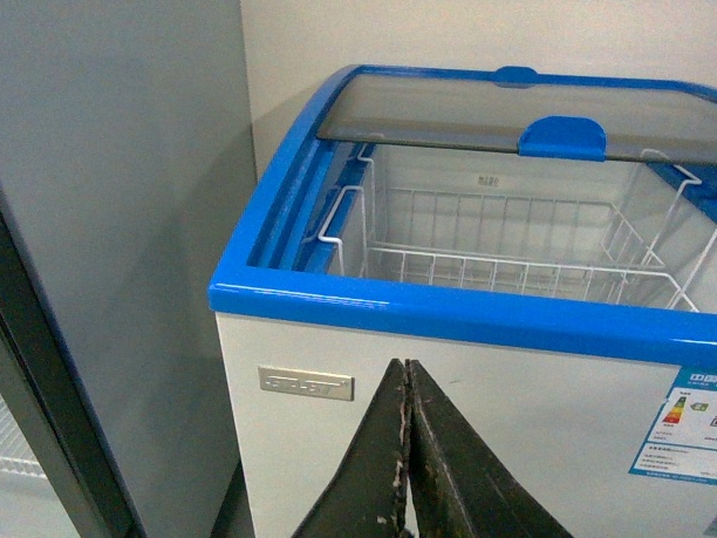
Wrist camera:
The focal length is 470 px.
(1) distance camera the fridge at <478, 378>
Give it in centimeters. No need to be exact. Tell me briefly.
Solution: Approximately 31 cm.
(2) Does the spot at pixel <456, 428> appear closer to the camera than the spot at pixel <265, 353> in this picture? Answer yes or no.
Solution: Yes.
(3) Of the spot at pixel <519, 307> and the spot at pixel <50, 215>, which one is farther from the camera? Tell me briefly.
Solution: The spot at pixel <50, 215> is further away.
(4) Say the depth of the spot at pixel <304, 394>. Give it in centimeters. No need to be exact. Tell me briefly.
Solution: Its depth is about 34 cm.
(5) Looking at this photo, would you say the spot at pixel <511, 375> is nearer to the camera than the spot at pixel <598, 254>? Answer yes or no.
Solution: Yes.
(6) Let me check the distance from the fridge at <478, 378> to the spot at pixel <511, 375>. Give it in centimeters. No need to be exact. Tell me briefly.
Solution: Best guess: 2 cm.
